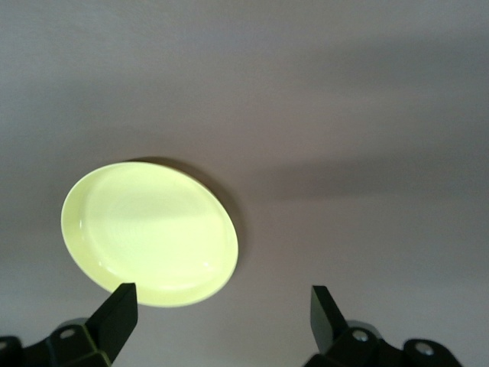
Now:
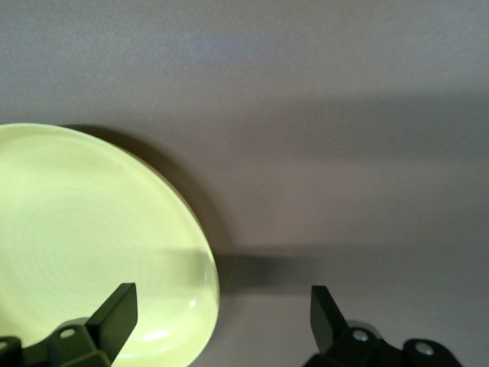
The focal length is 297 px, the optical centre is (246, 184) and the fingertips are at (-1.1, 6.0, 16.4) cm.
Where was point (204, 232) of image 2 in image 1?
[226, 212]
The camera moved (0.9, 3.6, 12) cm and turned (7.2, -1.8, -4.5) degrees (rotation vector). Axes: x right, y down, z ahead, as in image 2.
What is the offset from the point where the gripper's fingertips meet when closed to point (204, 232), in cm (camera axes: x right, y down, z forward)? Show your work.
In image 1: (226, 212)
Lens distortion: small
Without the rotation = (226, 212) rotated by (-7.2, 1.8, 4.5) degrees = (231, 249)
Parallax in x = 231 - 204 = 27 px
Pixels from centre = 231 - 246 = -15 px
Depth = (focal length * move right - pixels from centre * move ahead) / parallax = (297 * 0.9 - (-15) * 12) / 27 = (267.3 - (-180)) / 27 = 447.3 / 27 = 16.6 cm
Right of the camera = (x - centre x) * depth / focal length = (204 - 246) * 16.6 / 297 = -2.3 cm
Down from the camera = (y - centre y) * depth / focal length = (232 - 184) * 16.6 / 297 = 2.7 cm
From the fingertips = (right, down, depth) - fingertips = (-2.3, 2.7, 16.6) - (-1.1, 6.0, 16.4) = (-1.2, -3.3, 0.2) cm
If I closed now, would that point be between the fingertips? no
